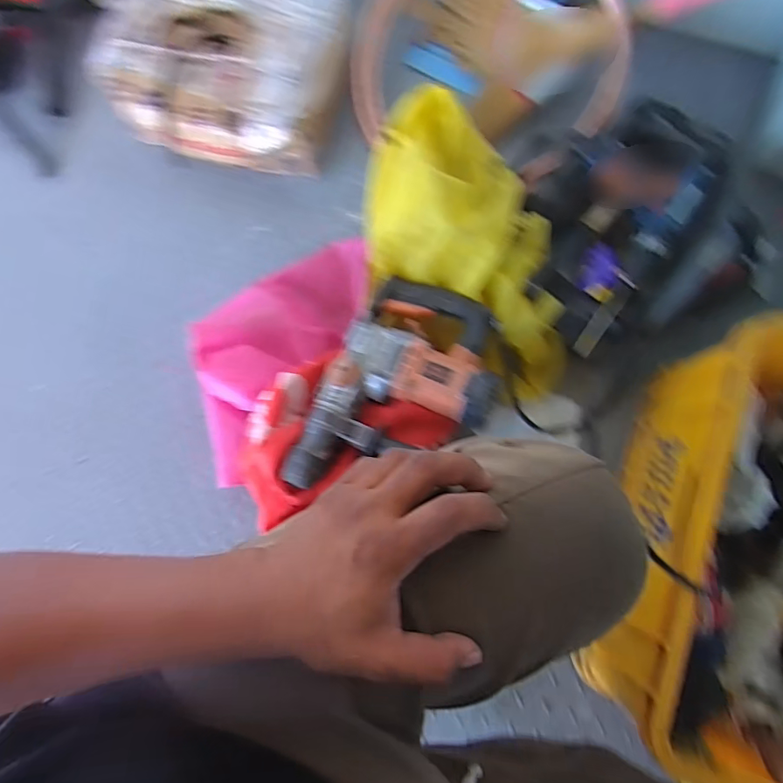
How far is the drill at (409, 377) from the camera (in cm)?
68.4
